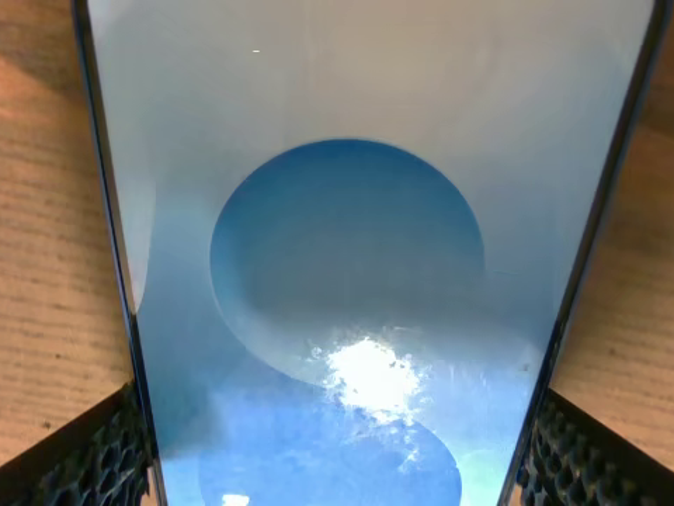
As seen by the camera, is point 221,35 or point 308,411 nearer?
point 221,35

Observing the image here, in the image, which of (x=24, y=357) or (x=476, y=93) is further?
(x=24, y=357)

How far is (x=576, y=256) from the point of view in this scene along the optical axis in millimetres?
77

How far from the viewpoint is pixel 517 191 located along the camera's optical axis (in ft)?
0.235

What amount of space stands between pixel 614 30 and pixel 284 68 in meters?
0.047

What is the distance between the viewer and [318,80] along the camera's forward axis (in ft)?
0.218

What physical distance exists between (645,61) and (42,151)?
0.310 ft

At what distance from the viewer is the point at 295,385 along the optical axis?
8.6 cm

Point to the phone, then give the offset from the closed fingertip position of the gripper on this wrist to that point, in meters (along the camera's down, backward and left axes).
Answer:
(350,211), offset (-0.040, 0.022, -0.003)

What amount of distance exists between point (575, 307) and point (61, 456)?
0.298 feet

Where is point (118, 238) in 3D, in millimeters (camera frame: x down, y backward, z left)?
(-3, -79, 38)

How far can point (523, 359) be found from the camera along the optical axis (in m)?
0.084

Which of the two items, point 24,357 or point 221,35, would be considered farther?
point 24,357

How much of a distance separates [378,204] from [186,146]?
31 mm

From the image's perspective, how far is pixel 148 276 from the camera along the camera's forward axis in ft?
0.259

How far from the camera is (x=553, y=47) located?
6.4 cm

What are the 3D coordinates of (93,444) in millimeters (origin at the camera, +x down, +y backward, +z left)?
(33, -78, 42)

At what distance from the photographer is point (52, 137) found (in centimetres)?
7.3
